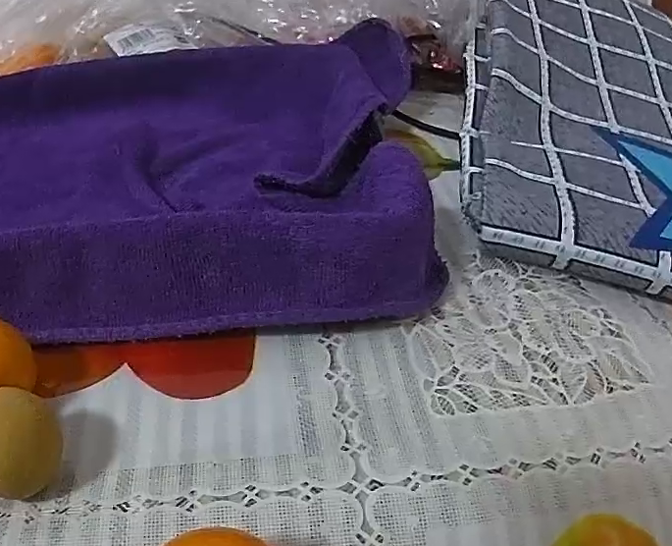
Input: Which has more distance from the camera: point <500, 529> or point <493, 150>?
Output: Point <493, 150> is more distant.
Input: Which has more distance from the camera: point <626, 475> or point <50, 169>?
Output: Point <50, 169> is more distant.
Input: Which has more distance from the camera: point <207, 379> or point <495, 508>?
Output: Point <207, 379> is more distant.
Input: How far from the camera would you say point <597, 337> is?
Output: Around 19 cm.
